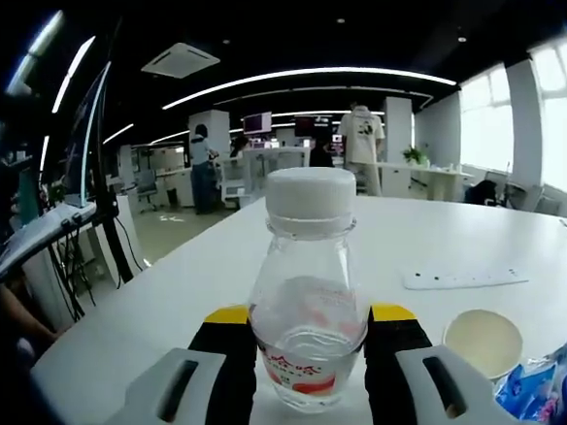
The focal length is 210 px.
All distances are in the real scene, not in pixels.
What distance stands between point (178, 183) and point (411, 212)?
14.582 ft

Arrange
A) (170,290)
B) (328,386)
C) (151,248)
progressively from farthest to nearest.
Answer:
1. (151,248)
2. (170,290)
3. (328,386)

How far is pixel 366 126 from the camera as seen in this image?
83.63 inches

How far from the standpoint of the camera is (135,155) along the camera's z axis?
4.331 metres

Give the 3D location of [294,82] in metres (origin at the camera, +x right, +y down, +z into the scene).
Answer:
(0.206, -3.239, 4.412)

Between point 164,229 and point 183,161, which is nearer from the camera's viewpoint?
point 164,229

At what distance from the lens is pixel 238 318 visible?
0.284ft

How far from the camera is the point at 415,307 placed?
0.668ft

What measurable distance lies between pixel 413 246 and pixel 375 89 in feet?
16.866

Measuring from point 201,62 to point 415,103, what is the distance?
5.462 meters

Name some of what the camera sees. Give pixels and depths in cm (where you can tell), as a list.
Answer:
- clear plastic bottle [308, 289]
- white power strip [465, 277]: 22.6 cm
- paper cup [484, 341]
- blue packet [545, 386]
- white table [185, 289]: 27.7 cm

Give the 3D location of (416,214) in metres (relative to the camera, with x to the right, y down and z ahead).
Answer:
(0.410, 0.005, 0.545)

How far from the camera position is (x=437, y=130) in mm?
3751

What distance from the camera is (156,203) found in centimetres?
435.1

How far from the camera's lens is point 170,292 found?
0.267 meters

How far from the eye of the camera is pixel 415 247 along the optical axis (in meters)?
0.351

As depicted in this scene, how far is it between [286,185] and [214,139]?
585.3cm

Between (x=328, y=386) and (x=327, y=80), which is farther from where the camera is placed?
(x=327, y=80)
